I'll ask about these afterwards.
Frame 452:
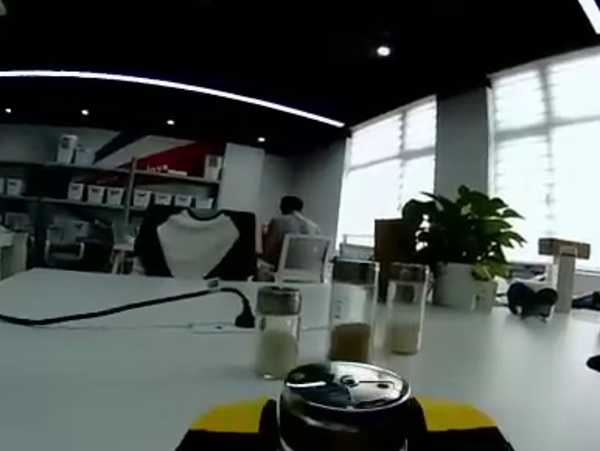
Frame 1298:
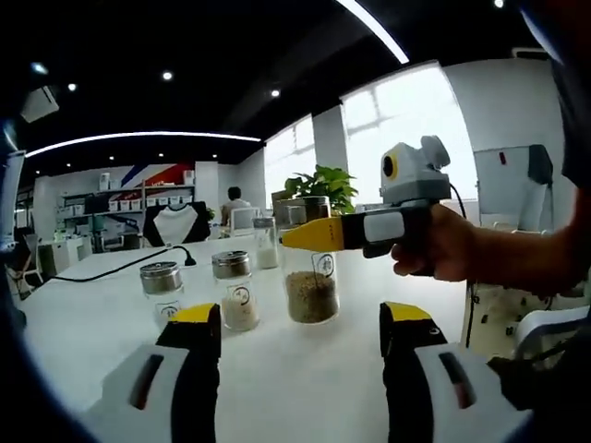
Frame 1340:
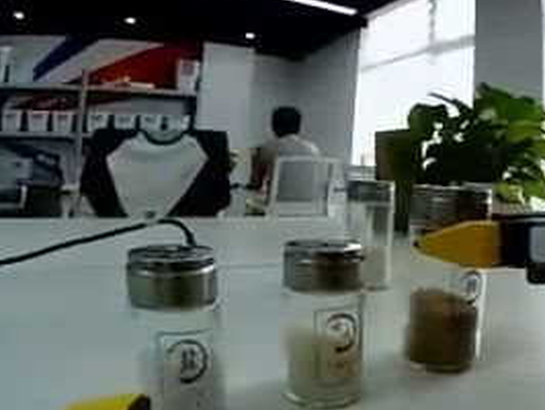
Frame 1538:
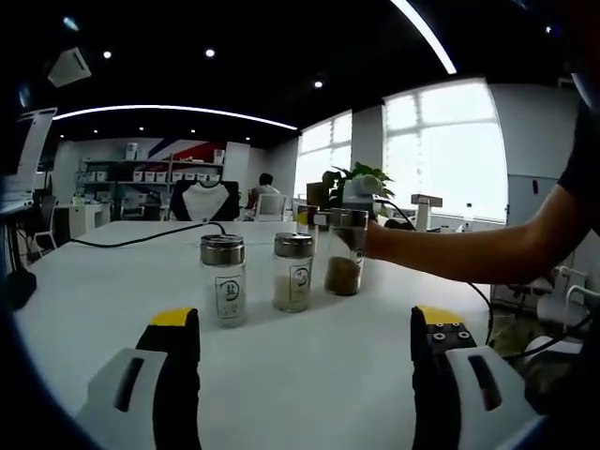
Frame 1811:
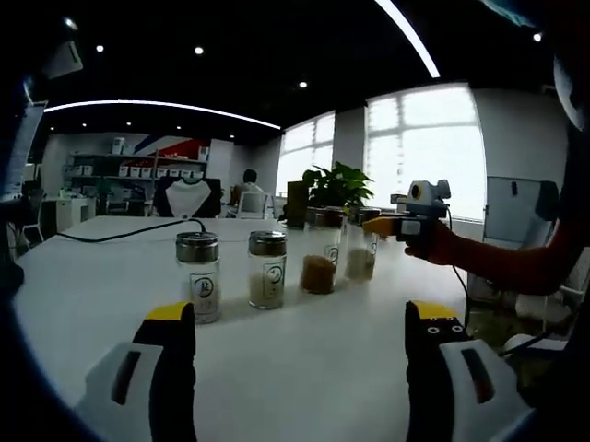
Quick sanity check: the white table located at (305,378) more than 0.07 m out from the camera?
Yes.

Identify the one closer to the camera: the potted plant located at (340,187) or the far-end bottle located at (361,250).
The far-end bottle.

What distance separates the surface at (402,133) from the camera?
2.14 m.

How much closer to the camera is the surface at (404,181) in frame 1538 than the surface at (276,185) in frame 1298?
1.80 m.

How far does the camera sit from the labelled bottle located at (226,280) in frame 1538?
0.16 m.

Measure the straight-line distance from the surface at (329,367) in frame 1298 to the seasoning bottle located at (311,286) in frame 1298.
0.08 m.

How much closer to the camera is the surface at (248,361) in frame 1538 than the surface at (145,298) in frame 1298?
0.11 m.

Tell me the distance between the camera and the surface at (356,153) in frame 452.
4.36 m.

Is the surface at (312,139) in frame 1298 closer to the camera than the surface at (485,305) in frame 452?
No.

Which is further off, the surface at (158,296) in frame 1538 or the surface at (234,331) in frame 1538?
The surface at (158,296) in frame 1538.

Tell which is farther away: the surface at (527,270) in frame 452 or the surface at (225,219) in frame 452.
The surface at (527,270) in frame 452.

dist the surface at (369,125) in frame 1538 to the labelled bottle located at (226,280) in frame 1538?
3.17 m.

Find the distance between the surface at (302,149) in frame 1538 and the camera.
4.29 m.

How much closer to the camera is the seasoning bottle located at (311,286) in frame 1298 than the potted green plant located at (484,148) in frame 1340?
0.67 m.

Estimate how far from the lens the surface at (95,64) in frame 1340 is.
4.82 m.

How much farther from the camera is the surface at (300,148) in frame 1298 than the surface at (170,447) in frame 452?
3.32 m.

